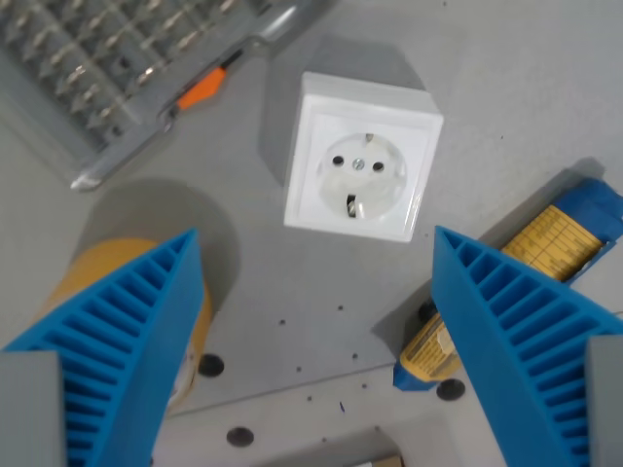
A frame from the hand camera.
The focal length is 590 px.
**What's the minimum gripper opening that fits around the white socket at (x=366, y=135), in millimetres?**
Just about 61 millimetres.

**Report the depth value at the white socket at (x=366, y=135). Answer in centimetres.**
The white socket at (x=366, y=135) sits about 25.9 centimetres away.

